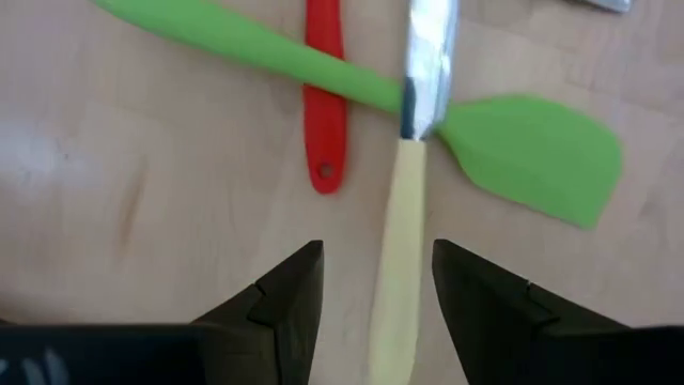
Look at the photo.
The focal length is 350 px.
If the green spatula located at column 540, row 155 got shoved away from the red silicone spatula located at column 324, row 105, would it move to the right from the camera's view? yes
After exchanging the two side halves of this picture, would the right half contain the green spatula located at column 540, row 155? no
